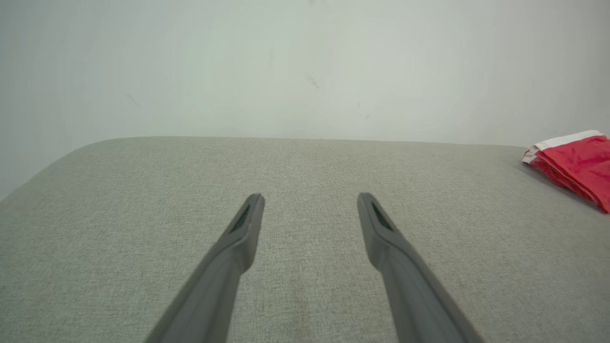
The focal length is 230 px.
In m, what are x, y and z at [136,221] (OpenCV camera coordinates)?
(-0.163, 0.058, 0.228)

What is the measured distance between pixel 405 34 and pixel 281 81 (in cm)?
31.1

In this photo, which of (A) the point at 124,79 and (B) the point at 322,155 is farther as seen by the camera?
(A) the point at 124,79

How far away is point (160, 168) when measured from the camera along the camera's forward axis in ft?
1.036

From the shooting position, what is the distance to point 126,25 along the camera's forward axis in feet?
1.517

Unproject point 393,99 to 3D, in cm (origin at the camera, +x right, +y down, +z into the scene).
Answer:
(24.5, -16.9, 62.2)

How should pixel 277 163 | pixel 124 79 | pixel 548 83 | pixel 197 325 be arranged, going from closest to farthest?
1. pixel 197 325
2. pixel 277 163
3. pixel 124 79
4. pixel 548 83

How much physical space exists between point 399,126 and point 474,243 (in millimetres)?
482

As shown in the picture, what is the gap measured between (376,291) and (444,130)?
66.3 cm

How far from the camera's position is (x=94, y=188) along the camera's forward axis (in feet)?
0.895

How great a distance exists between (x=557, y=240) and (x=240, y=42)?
0.603 meters

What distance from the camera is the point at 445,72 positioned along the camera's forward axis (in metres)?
0.606

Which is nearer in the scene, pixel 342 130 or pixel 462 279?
pixel 462 279

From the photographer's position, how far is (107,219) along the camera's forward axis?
0.230 m

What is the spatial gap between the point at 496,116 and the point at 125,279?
3.067 ft

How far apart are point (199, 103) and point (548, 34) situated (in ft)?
3.085

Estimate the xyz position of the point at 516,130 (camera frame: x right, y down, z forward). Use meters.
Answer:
(0.710, -0.104, 0.746)

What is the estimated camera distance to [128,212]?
0.238 m

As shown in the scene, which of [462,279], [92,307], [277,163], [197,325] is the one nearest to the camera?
[197,325]

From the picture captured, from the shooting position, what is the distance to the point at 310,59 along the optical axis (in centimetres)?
54.2

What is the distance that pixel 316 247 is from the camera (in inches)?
8.38

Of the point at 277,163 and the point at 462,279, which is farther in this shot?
the point at 277,163

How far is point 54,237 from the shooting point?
20.8 centimetres
